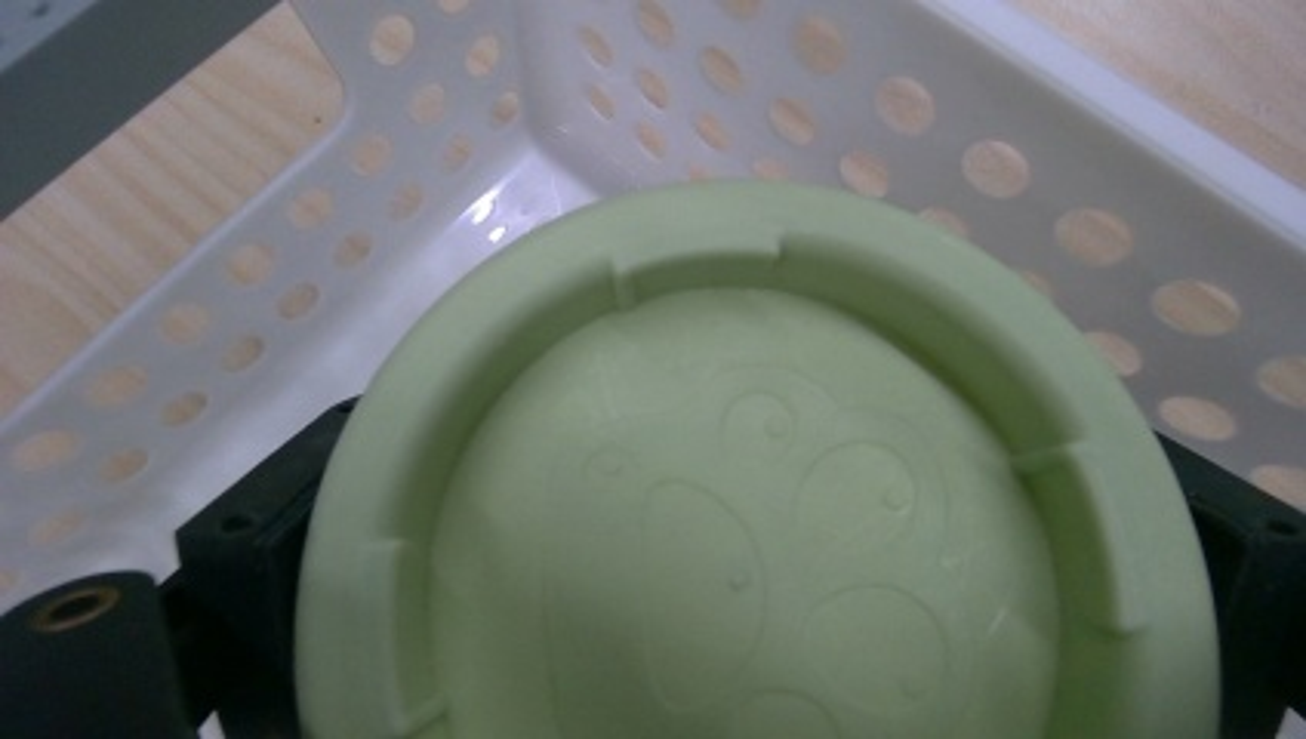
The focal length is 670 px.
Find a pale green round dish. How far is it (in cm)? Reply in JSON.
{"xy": [750, 494], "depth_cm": 6.3}
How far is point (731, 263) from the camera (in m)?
0.065
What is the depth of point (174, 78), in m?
0.086
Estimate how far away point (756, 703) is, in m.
0.059
